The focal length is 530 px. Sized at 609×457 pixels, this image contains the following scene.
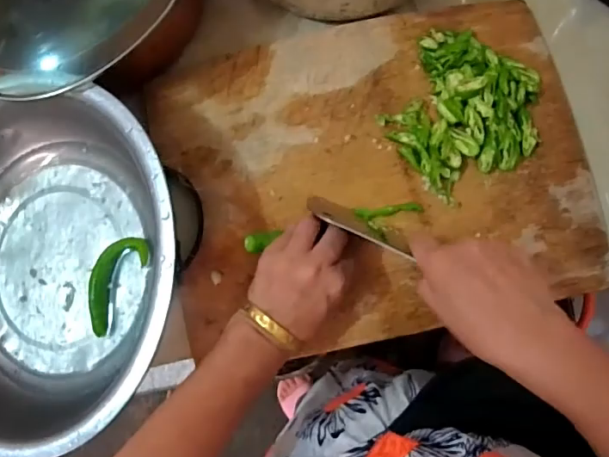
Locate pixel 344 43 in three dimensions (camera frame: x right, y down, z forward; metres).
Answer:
(0.039, -0.177, 0.482)

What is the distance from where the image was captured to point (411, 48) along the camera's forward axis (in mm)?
474

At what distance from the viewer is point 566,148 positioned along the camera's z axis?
44.2 centimetres

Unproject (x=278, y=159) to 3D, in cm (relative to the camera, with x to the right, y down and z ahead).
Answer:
(-2.2, -6.2, 46.9)

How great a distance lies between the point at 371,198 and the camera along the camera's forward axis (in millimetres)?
458

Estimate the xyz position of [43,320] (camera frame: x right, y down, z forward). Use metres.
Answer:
(-0.264, 0.085, 0.481)

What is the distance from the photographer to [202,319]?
1.500 ft

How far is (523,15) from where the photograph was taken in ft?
1.545

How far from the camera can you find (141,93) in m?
0.493

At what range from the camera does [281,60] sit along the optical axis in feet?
1.590

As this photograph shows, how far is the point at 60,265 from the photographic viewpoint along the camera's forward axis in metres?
0.489

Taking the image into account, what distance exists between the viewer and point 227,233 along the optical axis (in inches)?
18.40
